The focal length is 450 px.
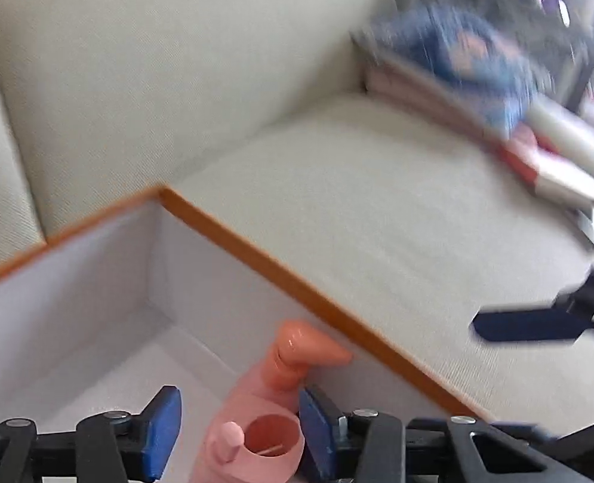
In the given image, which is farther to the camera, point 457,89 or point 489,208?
point 457,89

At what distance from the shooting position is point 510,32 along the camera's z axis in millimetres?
1002

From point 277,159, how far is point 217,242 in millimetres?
301

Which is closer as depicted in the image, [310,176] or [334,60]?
[310,176]

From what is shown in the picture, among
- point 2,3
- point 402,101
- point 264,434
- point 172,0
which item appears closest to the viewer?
point 264,434

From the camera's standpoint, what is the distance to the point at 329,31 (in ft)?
2.401

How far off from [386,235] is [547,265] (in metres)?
0.228

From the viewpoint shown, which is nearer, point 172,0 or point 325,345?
point 325,345

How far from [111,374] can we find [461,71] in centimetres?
69.9

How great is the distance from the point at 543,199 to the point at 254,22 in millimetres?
516

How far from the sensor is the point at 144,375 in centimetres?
28.8

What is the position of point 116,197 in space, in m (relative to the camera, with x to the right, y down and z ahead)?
(-0.199, -0.053, 0.466)

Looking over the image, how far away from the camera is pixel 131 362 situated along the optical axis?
0.294 meters

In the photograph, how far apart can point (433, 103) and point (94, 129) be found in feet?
1.984

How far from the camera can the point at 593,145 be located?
2.528 feet

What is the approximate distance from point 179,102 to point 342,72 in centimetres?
39.2

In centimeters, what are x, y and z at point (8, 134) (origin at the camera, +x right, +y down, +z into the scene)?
(-26.2, -10.7, 33.9)

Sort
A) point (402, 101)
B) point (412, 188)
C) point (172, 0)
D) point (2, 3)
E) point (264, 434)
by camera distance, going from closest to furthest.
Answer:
1. point (264, 434)
2. point (2, 3)
3. point (172, 0)
4. point (412, 188)
5. point (402, 101)

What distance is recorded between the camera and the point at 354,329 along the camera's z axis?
238 mm

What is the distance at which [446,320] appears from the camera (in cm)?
39.0

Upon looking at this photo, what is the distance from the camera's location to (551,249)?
532 mm

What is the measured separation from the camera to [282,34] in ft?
2.083

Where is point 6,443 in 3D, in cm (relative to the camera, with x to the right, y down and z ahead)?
(-5.9, 4.1, 7.0)
